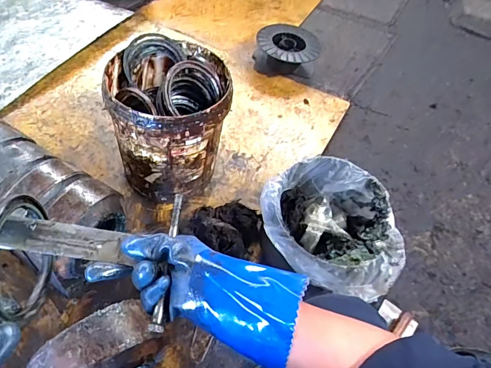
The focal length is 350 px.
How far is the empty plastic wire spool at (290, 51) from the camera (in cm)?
144.8
